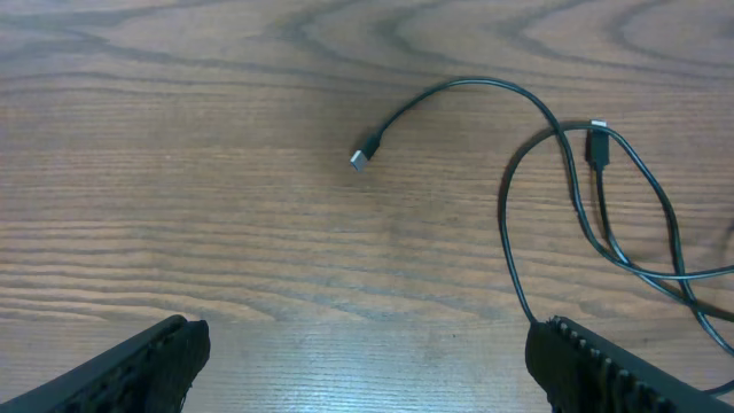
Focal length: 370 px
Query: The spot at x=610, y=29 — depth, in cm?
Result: 33.3 cm, roughly.
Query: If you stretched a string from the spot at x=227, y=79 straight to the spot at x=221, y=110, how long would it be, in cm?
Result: Best guess: 3.0 cm.
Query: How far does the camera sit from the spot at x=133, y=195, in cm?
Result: It's 31.7 cm away.
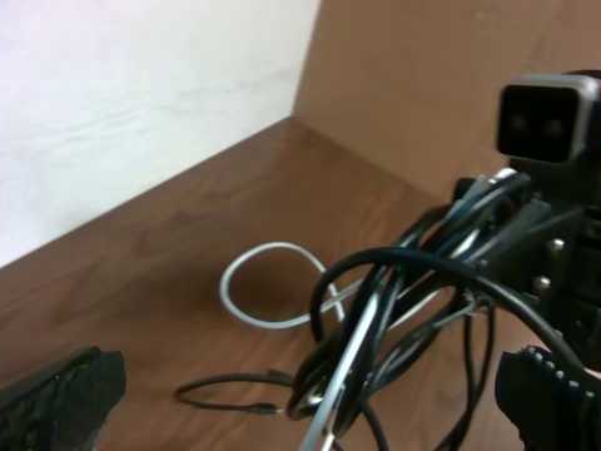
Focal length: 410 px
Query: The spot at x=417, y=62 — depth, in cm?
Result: 78.7 cm, roughly.
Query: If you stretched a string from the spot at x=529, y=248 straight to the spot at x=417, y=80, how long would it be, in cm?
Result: Best guess: 69.6 cm.
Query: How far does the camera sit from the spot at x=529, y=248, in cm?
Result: It's 19.1 cm away.
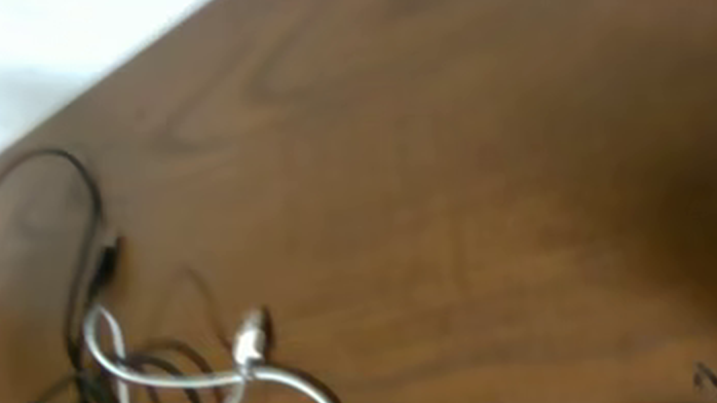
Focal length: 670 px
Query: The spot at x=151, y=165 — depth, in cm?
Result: 45.1 cm, roughly.
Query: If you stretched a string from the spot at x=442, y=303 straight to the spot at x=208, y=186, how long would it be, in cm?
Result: Best guess: 18.9 cm.
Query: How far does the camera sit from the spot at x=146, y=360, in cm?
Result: It's 37.5 cm away.
